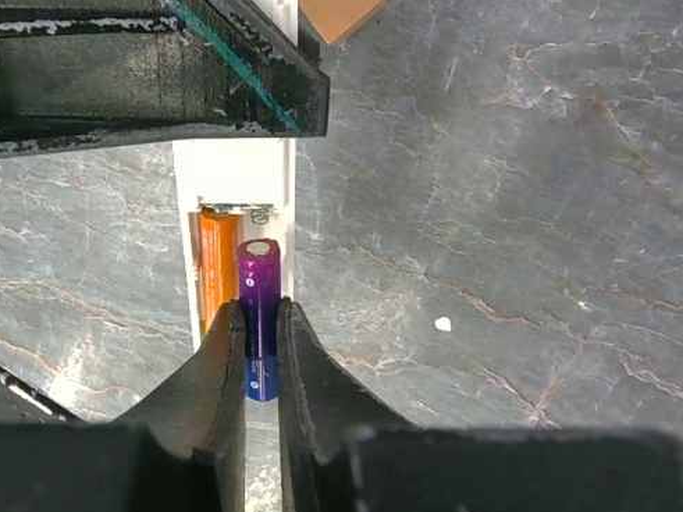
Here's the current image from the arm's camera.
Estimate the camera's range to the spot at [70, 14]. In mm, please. Maybe 108 mm.
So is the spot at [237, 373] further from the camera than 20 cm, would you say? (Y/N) N
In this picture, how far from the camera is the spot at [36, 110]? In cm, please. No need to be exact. The camera is 12 cm from the spot at [36, 110].
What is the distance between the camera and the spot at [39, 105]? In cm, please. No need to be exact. The depth is 12 cm.
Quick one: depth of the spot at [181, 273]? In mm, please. Somewhere near 270 mm.
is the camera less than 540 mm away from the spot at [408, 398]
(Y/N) Y
